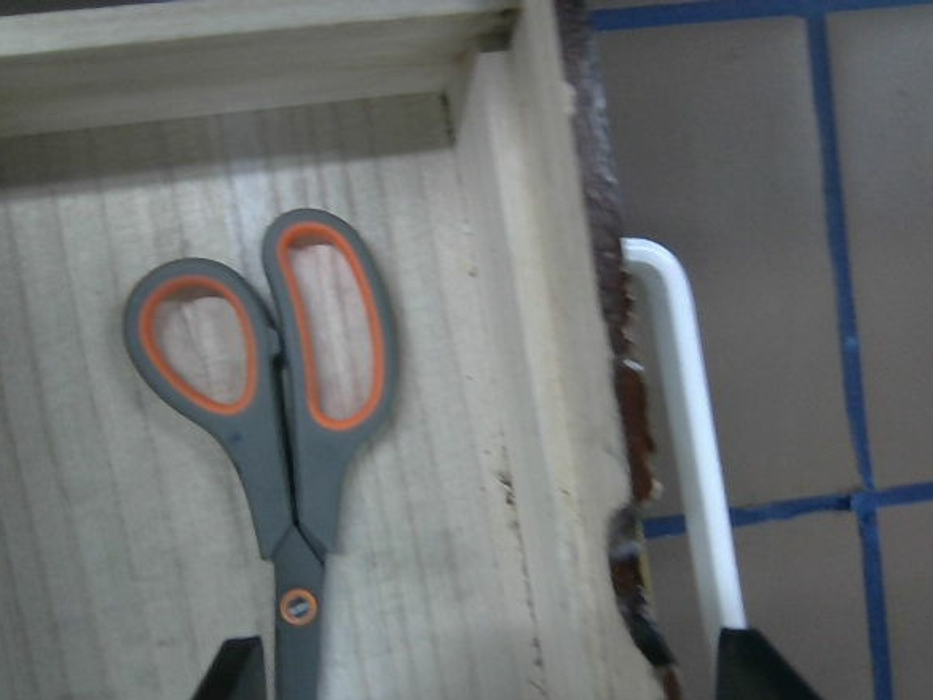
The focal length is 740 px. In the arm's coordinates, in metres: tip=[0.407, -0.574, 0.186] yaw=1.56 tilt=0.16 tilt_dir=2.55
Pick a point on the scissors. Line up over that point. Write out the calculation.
Scissors: at (291, 455)
Where the gripper would land: (446, 567)
Error right in the image ≈ -0.047 m
Error up in the image ≈ 0.038 m
Image right, in the arm's axes = (cos(yaw), sin(yaw)) = (cos(1.56), sin(1.56)) = (0.011, 1.000)
Image up, in the arm's axes = (-sin(yaw), cos(yaw)) = (-1.000, 0.011)
Move = error right × image right + error up × image up = -0.047 × (0.011, 1.000) + 0.038 × (-1.000, 0.011) = (-0.039, -0.047) m
Goal = tip + move = (0.407, -0.574) + (-0.039, -0.047) = (0.368, -0.621) m
Distance to move = √((-0.039)² + (-0.047)²) = 0.061 m
Lined up before the move (within 0.02 m)? 0.061 ≥ 0.02, so no
